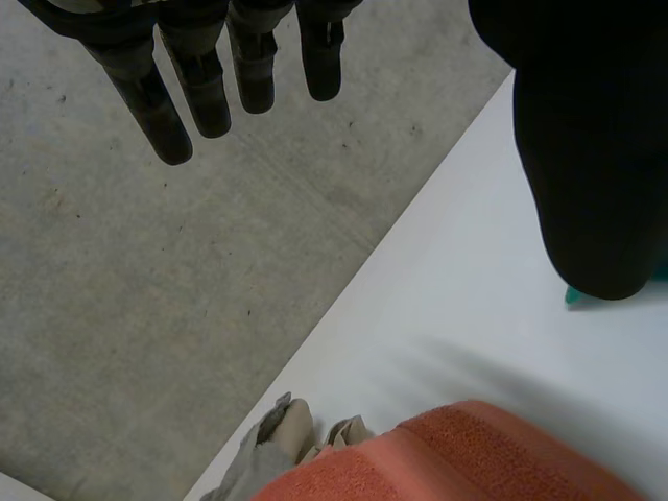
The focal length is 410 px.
Q: Depth to the spot at (403,26), please.
A: 1.20 m
B: 0.42 m
C: 0.71 m
A: C
Q: depth of the spot at (419,407)
A: 0.66 m
B: 0.34 m
C: 0.18 m
A: B
Q: Given the spot at (402,405) and the spot at (89,315), return the one farther from the camera.
A: the spot at (402,405)
B: the spot at (89,315)
A: B
Q: Checking: how far is the spot at (120,281) from my camera right now?
A: 0.59 m
B: 0.37 m
C: 1.52 m
D: 0.94 m
A: A
Q: Using depth, how far is the spot at (403,26) from the spot at (89,315)?
A: 0.69 m
B: 0.37 m
C: 0.20 m
D: 1.27 m
A: A
Q: Need to know if the spot at (525,400) is further from the camera than the spot at (64,233).
A: Yes
B: No
A: B
